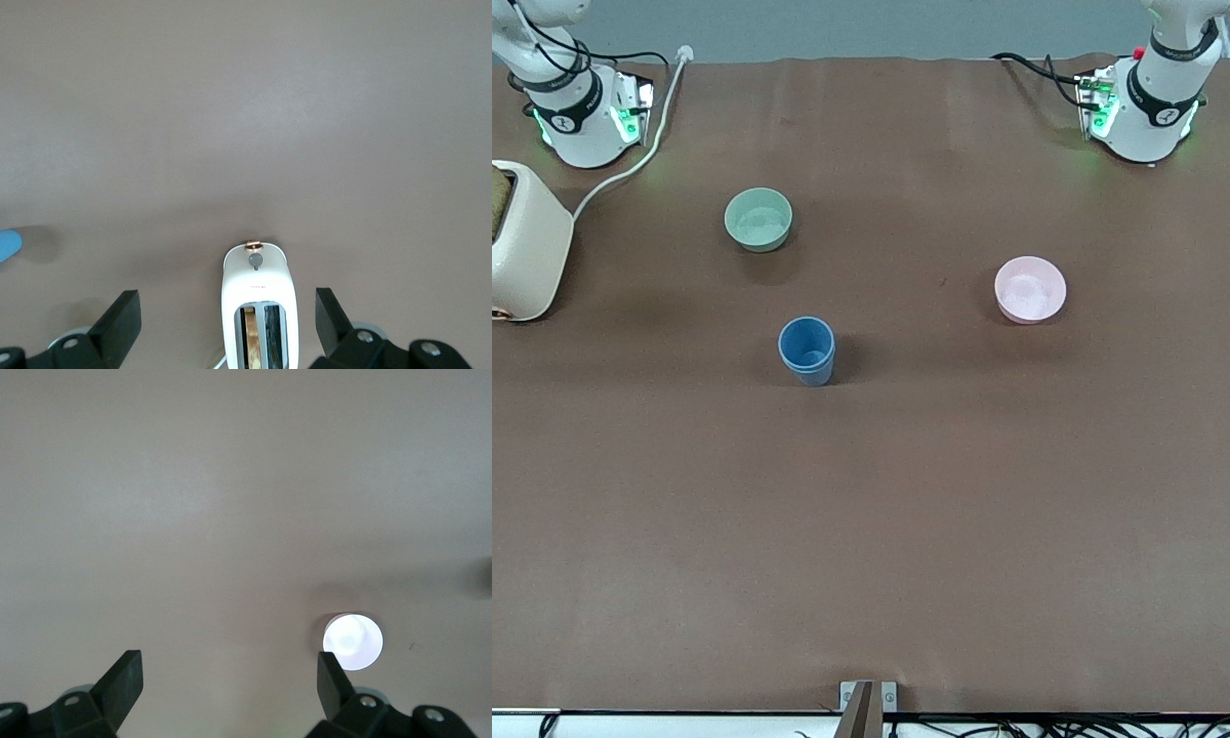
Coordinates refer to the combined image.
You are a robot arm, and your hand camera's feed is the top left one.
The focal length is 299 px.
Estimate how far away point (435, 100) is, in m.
0.607
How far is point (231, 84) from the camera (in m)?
0.606
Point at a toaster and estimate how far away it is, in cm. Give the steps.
Position in the image: (259, 303)
Opposite edges: (221, 304), (296, 304)
Apparent span = 296 − 221 = 75 px
Real span ≈ 13.0 cm
Distance from the camera = focal length × real span ÷ apparent span = 299 × 13.0 ÷ 75 = 51.8 cm
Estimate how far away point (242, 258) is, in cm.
57.9
